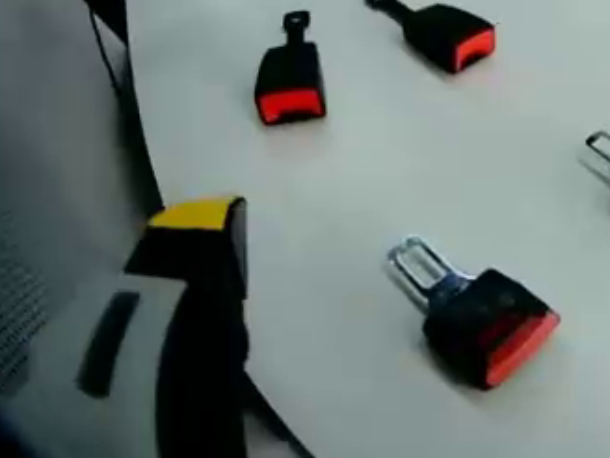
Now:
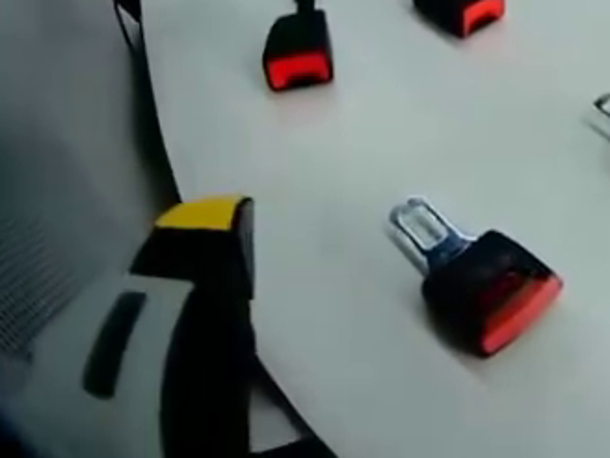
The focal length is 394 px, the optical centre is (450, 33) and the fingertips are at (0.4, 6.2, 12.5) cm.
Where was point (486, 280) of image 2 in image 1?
[486, 317]
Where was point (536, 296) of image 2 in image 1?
[535, 332]
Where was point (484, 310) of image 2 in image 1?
[485, 345]
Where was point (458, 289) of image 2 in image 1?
[459, 326]
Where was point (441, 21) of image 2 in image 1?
[432, 55]
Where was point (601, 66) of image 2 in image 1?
[591, 101]
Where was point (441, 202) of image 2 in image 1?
[438, 241]
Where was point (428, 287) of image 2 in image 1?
[429, 325]
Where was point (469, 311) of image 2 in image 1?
[470, 347]
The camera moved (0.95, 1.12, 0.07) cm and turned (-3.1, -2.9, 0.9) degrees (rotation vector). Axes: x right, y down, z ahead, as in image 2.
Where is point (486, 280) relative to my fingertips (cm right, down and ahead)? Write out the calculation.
Same point in image 1: (486, 317)
Lens distortion: too large to triangulate
Estimated depth ≈ 14.1 cm
Right of the camera ≈ 1.5 cm
Down from the camera ≈ 10.3 cm
Offset = (right, down, depth) - fingertips = (1.5, 10.3, 14.1) - (0.4, 6.2, 12.5) = (1.1, 4.1, 1.6) cm
Would closing now pinch that exact spot? no
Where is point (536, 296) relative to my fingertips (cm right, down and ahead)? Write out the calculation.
Same point in image 1: (535, 332)
Lens distortion: too large to triangulate
Estimated depth ≈ 13.5 cm
Right of the camera ≈ 3.6 cm
Down from the camera ≈ 11.0 cm
Offset = (right, down, depth) - fingertips = (3.6, 11.0, 13.5) - (0.4, 6.2, 12.5) = (3.2, 4.8, 1.0) cm
Would closing now pinch that exact spot? no
